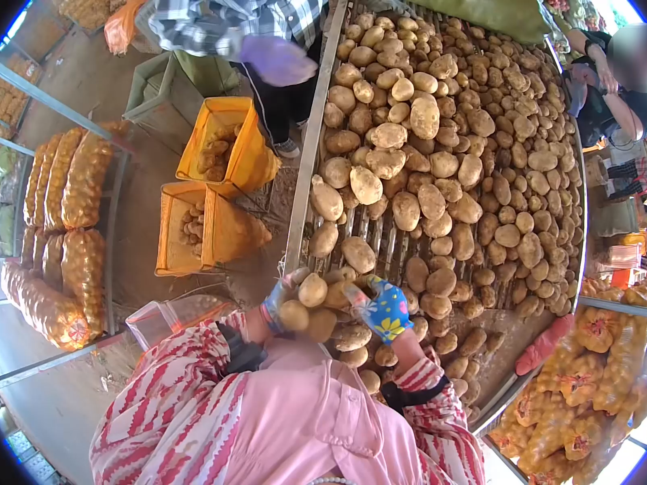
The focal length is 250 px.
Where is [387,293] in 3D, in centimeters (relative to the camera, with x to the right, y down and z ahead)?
(10.0, 8.0, 37.3)

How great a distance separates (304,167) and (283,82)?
0.193 meters

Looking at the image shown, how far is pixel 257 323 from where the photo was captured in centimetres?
39.8

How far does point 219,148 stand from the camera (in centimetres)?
86.6

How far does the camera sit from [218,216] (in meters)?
0.764

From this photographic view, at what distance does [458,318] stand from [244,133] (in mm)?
823

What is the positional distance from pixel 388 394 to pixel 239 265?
40.66 inches

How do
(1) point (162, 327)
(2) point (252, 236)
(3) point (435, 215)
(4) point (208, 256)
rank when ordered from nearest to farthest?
1. (3) point (435, 215)
2. (4) point (208, 256)
3. (1) point (162, 327)
4. (2) point (252, 236)

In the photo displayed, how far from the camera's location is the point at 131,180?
1.201 metres

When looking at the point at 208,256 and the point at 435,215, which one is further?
the point at 208,256

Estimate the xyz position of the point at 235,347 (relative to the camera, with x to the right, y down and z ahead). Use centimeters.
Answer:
(-14.3, 17.0, 35.9)

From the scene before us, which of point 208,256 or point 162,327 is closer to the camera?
point 208,256

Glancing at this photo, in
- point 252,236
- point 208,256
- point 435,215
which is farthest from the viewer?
point 252,236

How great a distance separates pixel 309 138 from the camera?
46.4cm

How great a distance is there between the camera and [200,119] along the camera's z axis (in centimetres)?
69.6

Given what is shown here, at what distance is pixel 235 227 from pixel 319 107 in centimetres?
63.1

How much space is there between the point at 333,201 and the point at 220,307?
0.918 metres

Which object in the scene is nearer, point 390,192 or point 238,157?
point 390,192

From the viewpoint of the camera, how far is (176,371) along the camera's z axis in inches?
9.62

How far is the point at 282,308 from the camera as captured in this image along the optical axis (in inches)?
15.50

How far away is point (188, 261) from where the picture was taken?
36.74 inches

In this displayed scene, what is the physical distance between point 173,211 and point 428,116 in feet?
2.854

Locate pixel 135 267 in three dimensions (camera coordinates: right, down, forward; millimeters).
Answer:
(-1140, 159, 1189)
